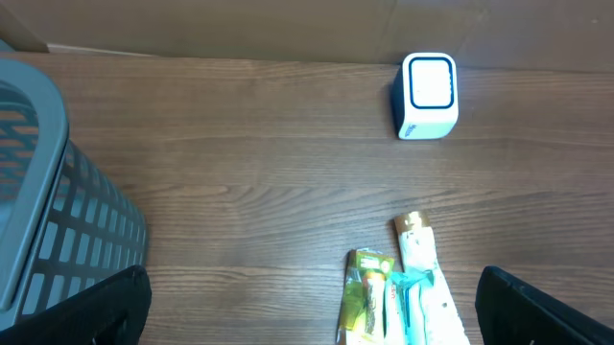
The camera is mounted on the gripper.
Compute the distance along the gripper's forward axis from the finger tips to the grey basket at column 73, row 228.
1) 14 centimeters 2) 24 centimeters 3) 8 centimeters 4) 5 centimeters
1

How far do I shift left or right to line up with the grey basket?
1) right by 20 centimeters 2) left by 20 centimeters
2

